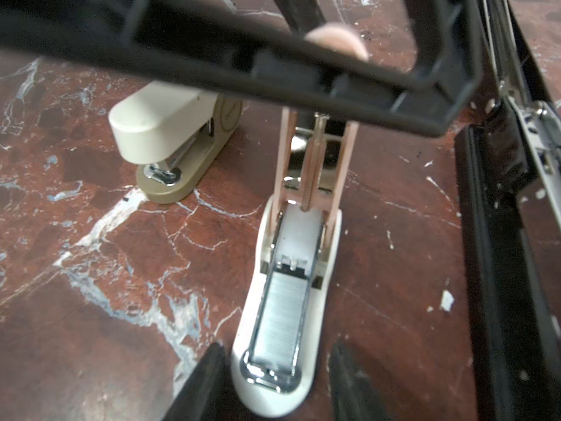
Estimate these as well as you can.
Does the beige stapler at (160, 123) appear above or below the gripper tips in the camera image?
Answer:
Above.
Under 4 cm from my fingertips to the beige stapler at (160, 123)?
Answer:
No.
